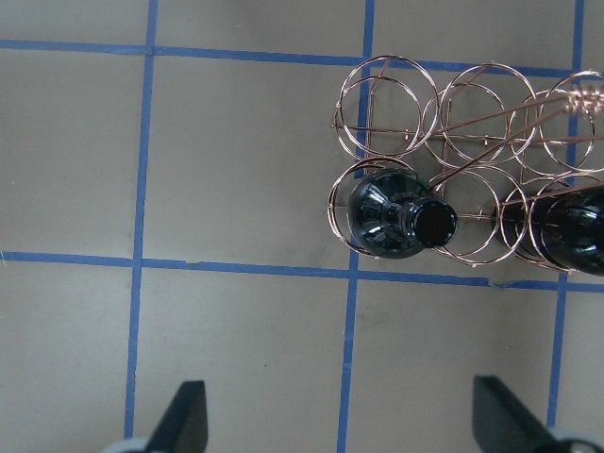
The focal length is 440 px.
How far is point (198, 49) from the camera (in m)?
0.485
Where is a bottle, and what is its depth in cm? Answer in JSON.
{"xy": [408, 209], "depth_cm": 24.9}
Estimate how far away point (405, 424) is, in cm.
49.6
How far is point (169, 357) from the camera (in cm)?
49.5
